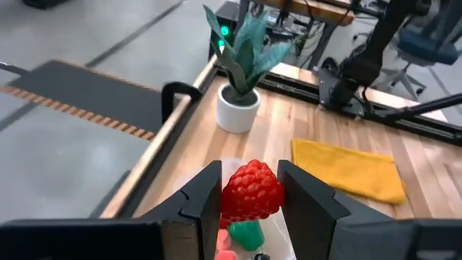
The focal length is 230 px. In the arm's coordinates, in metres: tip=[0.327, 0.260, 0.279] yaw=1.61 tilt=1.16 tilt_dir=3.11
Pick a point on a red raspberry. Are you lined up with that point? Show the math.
Red raspberry: at (251, 189)
Where the gripper would land if it went straight down: (254, 172)
Offset right in the image ≈ -0.004 m
Offset up in the image ≈ -0.015 m
Image right, in the arm's axes = (cos(yaw), sin(yaw)) = (cos(1.61), sin(1.61)) = (-0.039, 0.999)
Image up, in the arm's axes = (-sin(yaw), cos(yaw)) = (-0.999, -0.039)
Move = offset right × image right + offset up × image up = -0.004 × (-0.039, 0.999) + (-0.015) × (-0.999, -0.039) = (0.015, -0.003) m
New position = tip + move = (0.327, 0.260) + (0.015, -0.003) = (0.342, 0.257) m
Length of the move = √(0.015² + (-0.003)²) = 0.015 m
Lined up (within 0.02 m)? 0.015 < 0.02, so yes
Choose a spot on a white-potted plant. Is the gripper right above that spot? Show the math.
White-potted plant: at (238, 108)
Where the gripper would land if it went straight down: (254, 172)
Offset right in the image ≈ 0.034 m (measured parallel to the ground, though from here the point appears left of the landing spot)
Offset up in the image ≈ 0.327 m
Image right, in the arm's axes = (cos(yaw), sin(yaw)) = (cos(1.61), sin(1.61)) = (-0.039, 0.999)
Image up, in the arm's axes = (-sin(yaw), cos(yaw)) = (-0.999, -0.039)
Move = offset right × image right + offset up × image up = 0.034 × (-0.039, 0.999) + 0.327 × (-0.999, -0.039) = (-0.328, 0.021) m
New position = tip + move = (0.327, 0.260) + (-0.328, 0.021) = (-0.001, 0.281) m
Length of the move = √((-0.328)² + 0.021²) = 0.329 m
Lined up (within 0.02 m)? 0.329 ≥ 0.02, so no
